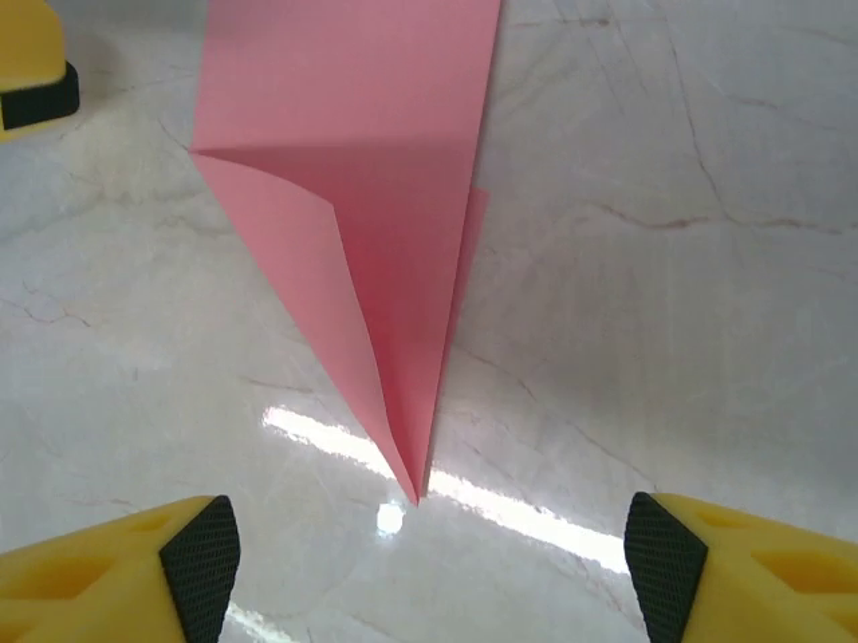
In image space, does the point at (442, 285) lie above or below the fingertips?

Above.

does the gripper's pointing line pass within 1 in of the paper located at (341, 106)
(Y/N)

N.

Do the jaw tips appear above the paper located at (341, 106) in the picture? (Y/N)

N.

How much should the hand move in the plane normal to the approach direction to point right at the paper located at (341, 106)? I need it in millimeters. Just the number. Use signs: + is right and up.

-26, 62

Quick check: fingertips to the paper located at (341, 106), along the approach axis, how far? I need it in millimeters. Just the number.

98

